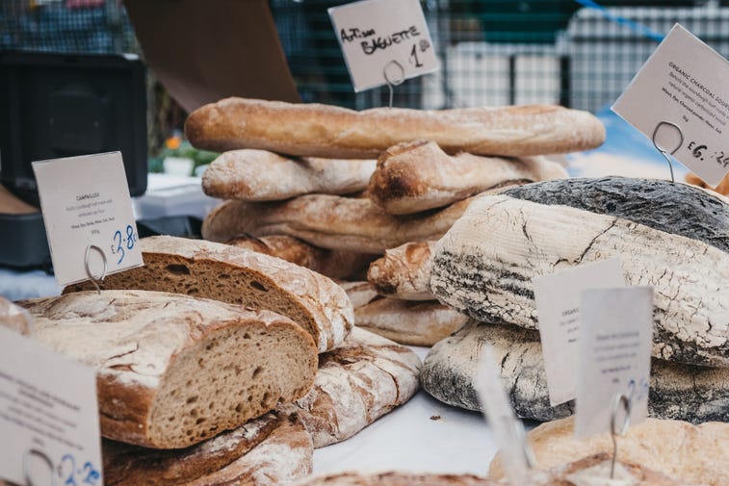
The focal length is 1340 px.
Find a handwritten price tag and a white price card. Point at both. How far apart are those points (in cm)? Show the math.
Handwritten price tag: pixel (88, 216), depth ≈ 100.6 cm
White price card: pixel (519, 479), depth ≈ 72.5 cm
Gap across the image ≈ 35.5 cm
Depth gap = 100.6 - 72.5 = 28.1 cm
Straight-line distance = sqrt(gap across the image^2 + depth gap^2) = sqrt(35.5^2 + 28.1^2) = 45.3 cm
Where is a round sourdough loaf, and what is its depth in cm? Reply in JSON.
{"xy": [668, 384], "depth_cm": 105.2}
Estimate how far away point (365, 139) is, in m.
1.343
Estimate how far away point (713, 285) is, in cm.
101.3
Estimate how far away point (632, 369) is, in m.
0.850
